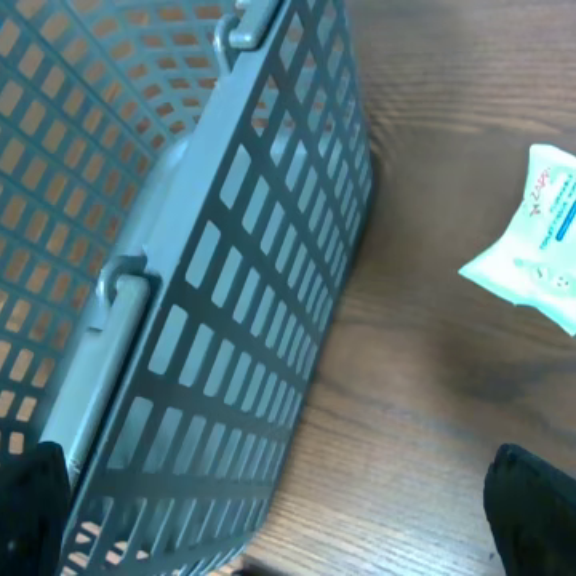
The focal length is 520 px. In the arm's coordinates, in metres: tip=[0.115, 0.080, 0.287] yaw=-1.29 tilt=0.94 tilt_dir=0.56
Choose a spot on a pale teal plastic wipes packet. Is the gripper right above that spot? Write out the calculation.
Pale teal plastic wipes packet: pixel (536, 269)
Where the gripper would land: (428, 515)
Offset right in the image ~ 0.095 m
Offset up in the image ~ 0.158 m
Image right, in the arm's axes = (cos(yaw), sin(yaw)) = (cos(-1.29), sin(-1.29)) = (0.277, -0.961)
Image up, in the arm's axes = (-sin(yaw), cos(yaw)) = (0.961, 0.277)
Move = offset right * image right + offset up * image up = 0.095 * (0.277, -0.961) + 0.158 * (0.961, 0.277) = (0.178, -0.048) m
New position = tip + move = (0.115, 0.080) + (0.178, -0.048) = (0.293, 0.032) m
Distance to move = sqrt(0.178**2 + (-0.048)**2) = 0.184 m
Lined up (within 0.02 m)? 0.184 >= 0.02, so no
